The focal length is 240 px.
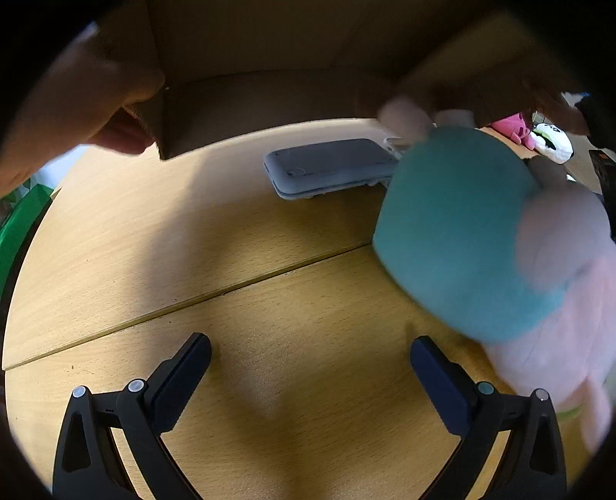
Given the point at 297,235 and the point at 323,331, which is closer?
the point at 323,331

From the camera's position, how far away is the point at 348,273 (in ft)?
0.45

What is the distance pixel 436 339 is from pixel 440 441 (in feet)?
0.19

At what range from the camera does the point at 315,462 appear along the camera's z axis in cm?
7.9

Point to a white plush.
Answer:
(554, 140)

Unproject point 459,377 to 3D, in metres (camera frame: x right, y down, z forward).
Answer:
(0.056, 0.041, 0.068)

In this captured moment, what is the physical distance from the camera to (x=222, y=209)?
0.569ft

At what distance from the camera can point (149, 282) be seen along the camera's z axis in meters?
0.13

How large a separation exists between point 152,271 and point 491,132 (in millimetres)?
695

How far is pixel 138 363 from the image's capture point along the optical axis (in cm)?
10.2

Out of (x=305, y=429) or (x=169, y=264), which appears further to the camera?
(x=169, y=264)

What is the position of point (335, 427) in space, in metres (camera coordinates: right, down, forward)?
(0.012, 0.073, 0.089)

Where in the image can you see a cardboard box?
(269, 58)

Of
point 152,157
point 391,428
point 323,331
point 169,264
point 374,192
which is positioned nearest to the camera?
point 391,428

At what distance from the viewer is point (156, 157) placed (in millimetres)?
251

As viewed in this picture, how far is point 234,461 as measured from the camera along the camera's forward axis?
78 mm

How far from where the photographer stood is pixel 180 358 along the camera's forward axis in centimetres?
8.3

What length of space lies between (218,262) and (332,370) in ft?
0.31

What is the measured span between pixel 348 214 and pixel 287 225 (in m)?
0.04
